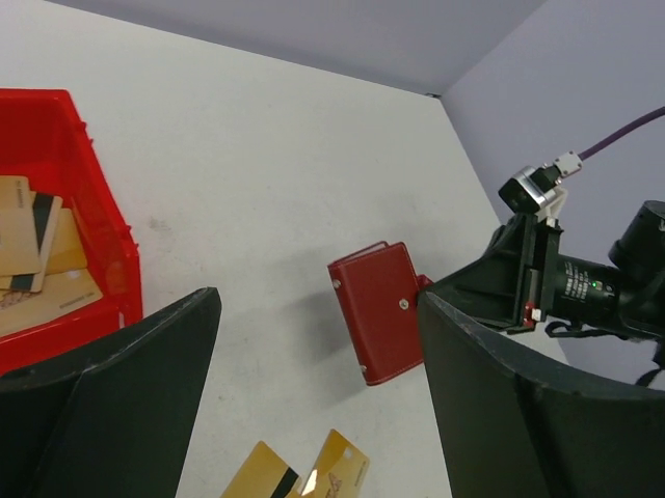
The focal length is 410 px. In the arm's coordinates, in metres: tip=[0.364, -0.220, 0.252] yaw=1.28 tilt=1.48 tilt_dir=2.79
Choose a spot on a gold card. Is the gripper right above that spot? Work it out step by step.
Gold card: pixel (19, 249)
Where the gripper would land: (152, 411)
Offset right in the image: about -0.123 m
Offset up in the image: about 0.096 m
Image right, in the arm's axes = (cos(yaw), sin(yaw)) = (cos(1.28), sin(1.28)) = (0.287, 0.958)
Image up, in the arm's axes = (-sin(yaw), cos(yaw)) = (-0.958, 0.287)
Move = offset right * image right + offset up * image up = -0.123 * (0.287, 0.958) + 0.096 * (-0.958, 0.287) = (-0.127, -0.090) m
New position = tip + move = (0.364, -0.220) + (-0.127, -0.090) = (0.237, -0.310) m
Length of the move = sqrt((-0.127)^2 + (-0.090)^2) = 0.156 m
Lined up (within 0.02 m)? 0.156 >= 0.02, so no
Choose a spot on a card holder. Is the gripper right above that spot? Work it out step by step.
Card holder: pixel (377, 284)
Where the gripper would land: (152, 411)
Offset right in the image: about 0.128 m
Offset up in the image: about 0.097 m
Image right, in the arm's axes = (cos(yaw), sin(yaw)) = (cos(1.28), sin(1.28)) = (0.287, 0.958)
Image up, in the arm's axes = (-sin(yaw), cos(yaw)) = (-0.958, 0.287)
Move = offset right * image right + offset up * image up = 0.128 * (0.287, 0.958) + 0.097 * (-0.958, 0.287) = (-0.056, 0.150) m
New position = tip + move = (0.364, -0.220) + (-0.056, 0.150) = (0.308, -0.070) m
Length of the move = sqrt((-0.056)^2 + 0.150^2) = 0.160 m
Lined up (within 0.02 m)? 0.160 >= 0.02, so no
